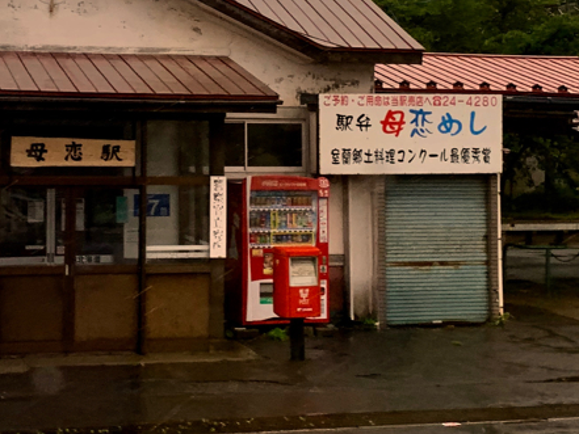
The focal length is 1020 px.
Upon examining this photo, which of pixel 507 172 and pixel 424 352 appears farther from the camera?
pixel 507 172

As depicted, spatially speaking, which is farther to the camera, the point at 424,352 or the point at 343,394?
the point at 424,352

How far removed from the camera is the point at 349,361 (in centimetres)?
1241

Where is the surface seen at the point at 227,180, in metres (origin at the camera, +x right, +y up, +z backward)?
(-0.85, 0.50, -13.96)

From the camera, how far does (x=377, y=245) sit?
14.5 meters

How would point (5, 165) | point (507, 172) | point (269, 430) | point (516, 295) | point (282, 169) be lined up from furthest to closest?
point (507, 172)
point (516, 295)
point (282, 169)
point (5, 165)
point (269, 430)

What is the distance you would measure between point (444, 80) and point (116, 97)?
19.8 feet

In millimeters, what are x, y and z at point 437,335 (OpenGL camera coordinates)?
(2010, -1616, -14229)

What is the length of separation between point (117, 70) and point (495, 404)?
588cm

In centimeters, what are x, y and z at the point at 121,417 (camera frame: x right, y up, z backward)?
(-157, -188, -943)

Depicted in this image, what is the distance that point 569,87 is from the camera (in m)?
16.3

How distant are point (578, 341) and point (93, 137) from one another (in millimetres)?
6993

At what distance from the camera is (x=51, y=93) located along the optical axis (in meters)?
11.1

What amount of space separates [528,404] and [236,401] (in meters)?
2.93

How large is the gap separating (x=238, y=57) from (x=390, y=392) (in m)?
5.33

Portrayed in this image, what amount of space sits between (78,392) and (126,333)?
1965mm

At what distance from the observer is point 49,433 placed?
29.0 ft

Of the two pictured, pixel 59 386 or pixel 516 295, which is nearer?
pixel 59 386

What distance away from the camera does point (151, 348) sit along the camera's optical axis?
482 inches

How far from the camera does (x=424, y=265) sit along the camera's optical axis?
1465 cm

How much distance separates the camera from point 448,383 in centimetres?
1131

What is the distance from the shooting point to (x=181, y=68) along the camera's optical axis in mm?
12782

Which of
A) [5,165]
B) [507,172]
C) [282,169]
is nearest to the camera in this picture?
[5,165]
